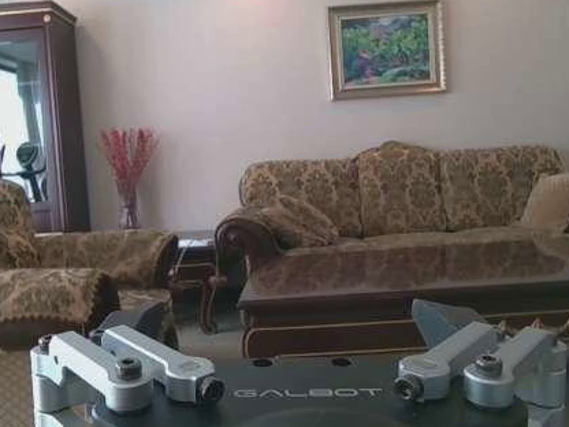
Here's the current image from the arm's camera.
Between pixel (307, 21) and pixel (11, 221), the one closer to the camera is pixel (11, 221).
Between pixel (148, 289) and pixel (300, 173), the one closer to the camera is pixel (148, 289).
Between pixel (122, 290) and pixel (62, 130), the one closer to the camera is pixel (122, 290).
